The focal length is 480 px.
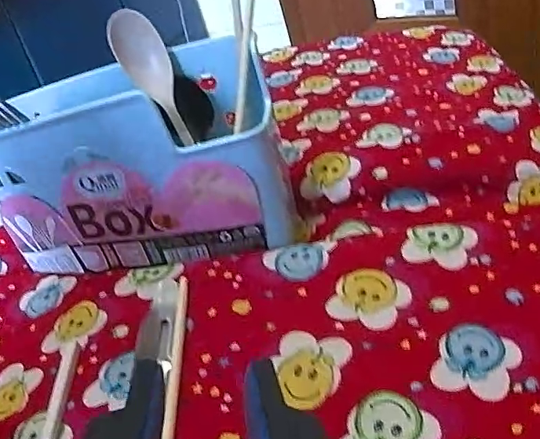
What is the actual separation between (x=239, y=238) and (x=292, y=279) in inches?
1.69

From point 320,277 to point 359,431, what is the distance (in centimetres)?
8.8

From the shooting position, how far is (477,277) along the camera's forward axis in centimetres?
21.6

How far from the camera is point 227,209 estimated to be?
10.15 inches

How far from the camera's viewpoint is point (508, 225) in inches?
9.30

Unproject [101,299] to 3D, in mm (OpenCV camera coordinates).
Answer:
(-97, 46, 265)

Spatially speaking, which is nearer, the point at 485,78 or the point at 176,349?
the point at 176,349

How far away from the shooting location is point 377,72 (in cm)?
42.9

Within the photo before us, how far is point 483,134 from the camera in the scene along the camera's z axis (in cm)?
30.9

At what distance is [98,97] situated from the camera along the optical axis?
0.28 m

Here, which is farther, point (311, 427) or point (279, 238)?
point (279, 238)

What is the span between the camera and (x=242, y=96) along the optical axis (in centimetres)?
26.0

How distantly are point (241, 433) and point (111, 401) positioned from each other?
68mm

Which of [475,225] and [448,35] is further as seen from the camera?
[448,35]

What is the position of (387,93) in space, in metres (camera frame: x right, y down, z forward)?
(0.100, -0.106, 0.389)

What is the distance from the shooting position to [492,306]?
0.20 m

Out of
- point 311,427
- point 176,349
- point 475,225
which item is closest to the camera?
point 311,427

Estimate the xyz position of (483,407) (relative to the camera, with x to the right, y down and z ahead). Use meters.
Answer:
(0.085, 0.070, 0.164)

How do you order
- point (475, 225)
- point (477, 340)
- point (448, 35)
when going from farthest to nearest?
1. point (448, 35)
2. point (475, 225)
3. point (477, 340)

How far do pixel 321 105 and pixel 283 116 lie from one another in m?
0.03

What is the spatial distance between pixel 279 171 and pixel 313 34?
1.35 meters

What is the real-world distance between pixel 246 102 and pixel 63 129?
0.331 feet

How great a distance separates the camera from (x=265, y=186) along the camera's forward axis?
25.4 cm
